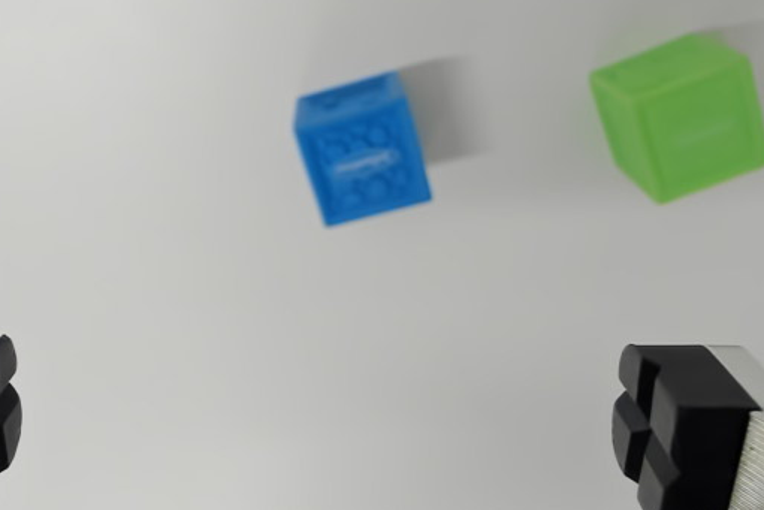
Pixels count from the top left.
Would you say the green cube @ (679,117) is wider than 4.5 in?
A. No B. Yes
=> A.
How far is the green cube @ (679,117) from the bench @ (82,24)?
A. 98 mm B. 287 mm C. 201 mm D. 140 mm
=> B.
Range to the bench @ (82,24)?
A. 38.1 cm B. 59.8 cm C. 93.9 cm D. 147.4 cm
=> A.
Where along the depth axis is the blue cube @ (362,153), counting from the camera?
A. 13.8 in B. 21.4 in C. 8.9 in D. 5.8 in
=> A.
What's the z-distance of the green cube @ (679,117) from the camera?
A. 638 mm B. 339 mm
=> B.
